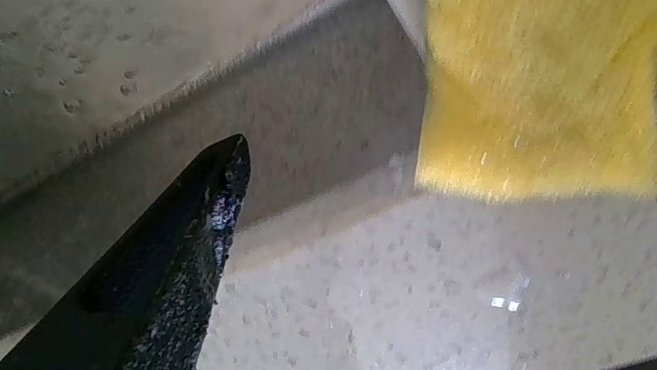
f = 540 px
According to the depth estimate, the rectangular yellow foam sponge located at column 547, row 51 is 10.7 cm from the camera.
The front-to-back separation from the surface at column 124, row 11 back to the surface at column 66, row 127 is 6.0 cm.
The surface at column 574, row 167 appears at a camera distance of 11.7 cm.
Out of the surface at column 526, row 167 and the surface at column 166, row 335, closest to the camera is the surface at column 166, row 335.
